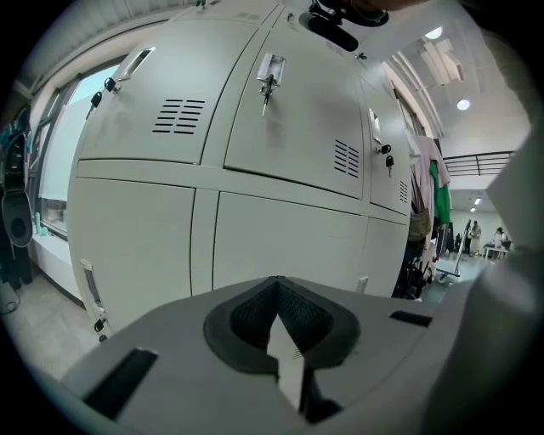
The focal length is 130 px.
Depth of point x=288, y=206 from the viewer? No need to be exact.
around 7 inches

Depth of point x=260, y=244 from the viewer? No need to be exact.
around 7 inches

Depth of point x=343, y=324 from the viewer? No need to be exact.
around 2 inches

